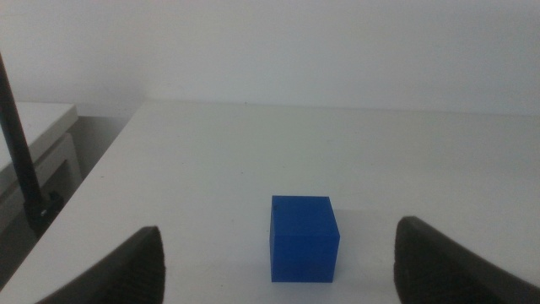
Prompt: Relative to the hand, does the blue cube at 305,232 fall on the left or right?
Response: Going by the photo, right.

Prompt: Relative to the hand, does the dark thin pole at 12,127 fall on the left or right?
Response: Going by the photo, left.

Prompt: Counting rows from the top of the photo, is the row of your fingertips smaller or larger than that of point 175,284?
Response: The row number is smaller for the fingertips.

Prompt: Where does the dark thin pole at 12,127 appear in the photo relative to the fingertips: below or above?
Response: The dark thin pole at 12,127 appears above the fingertips in the photo.

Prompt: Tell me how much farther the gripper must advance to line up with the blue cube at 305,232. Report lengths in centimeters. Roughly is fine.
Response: 15 cm along the approach axis.

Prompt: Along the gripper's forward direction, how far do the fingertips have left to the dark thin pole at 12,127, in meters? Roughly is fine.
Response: Looks like 0.30 m.

